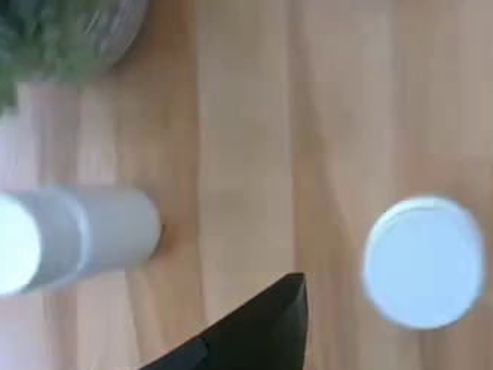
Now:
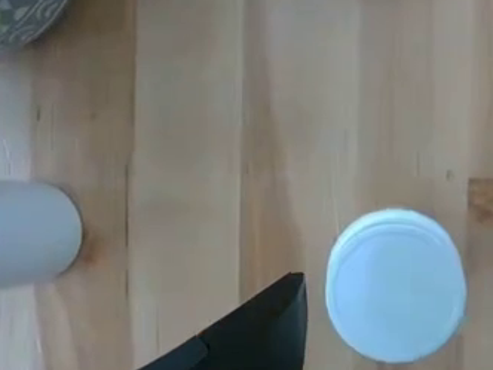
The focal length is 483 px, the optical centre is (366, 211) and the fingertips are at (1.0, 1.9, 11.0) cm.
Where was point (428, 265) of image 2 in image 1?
[451, 247]
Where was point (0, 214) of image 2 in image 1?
[99, 214]
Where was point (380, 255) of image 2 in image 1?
[409, 237]
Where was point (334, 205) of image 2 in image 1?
[374, 193]
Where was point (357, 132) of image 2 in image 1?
[391, 126]
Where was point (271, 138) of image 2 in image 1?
[315, 136]
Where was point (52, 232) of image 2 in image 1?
[137, 227]
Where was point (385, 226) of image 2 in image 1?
[413, 213]
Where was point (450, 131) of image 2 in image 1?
[477, 120]
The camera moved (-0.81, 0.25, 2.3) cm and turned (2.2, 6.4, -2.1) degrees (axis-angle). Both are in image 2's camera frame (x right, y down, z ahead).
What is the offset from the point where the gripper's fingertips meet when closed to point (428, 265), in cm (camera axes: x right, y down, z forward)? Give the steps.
In image 1: (451, 247)
Lens distortion: small
With the camera's turn undone = (451, 247) rotated by (-2.2, -6.4, 2.1) degrees = (395, 267)
Parallax in x = 395 - 428 = -33 px
Pixels from centre = 395 - 366 = 29 px
Depth = (focal length * move right - pixels from centre * move ahead) / parallax = (483 * (-0.81) - 29 * 2.3) / (-33) = (-391.23 - 66.7) / (-33) = -457.93 / (-33) = 13.9 cm
Right of the camera = (x - centre x) * depth / focal length = (428 - 366) * 13.9 / 483 = 1.8 cm
Down from the camera = (y - centre y) * depth / focal length = (265 - 211) * 13.9 / 483 = 1.6 cm
From the fingertips = (right, down, depth) - fingertips = (1.8, 1.6, 13.9) - (1.0, 1.9, 11.0) = (0.8, -0.3, 2.9) cm
Between the fingers? no
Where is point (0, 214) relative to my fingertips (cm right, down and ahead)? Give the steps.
In image 1: (99, 214)
Lens distortion: small, but the point shifts too little to triangulate reliably
Depth by eye ≈ 15.8 cm
Right of the camera = (x - centre x) * depth / focal length = (0 - 366) * 15.8 / 483 = -12.0 cm
Down from the camera = (y - centre y) * depth / focal length = (214 - 211) * 15.8 / 483 = 0.1 cm
From the fingertips = (right, down, depth) - fingertips = (-12.0, 0.1, 15.8) - (1.0, 1.9, 11.0) = (-13.0, -1.8, 4.8) cm
Between the fingers? no
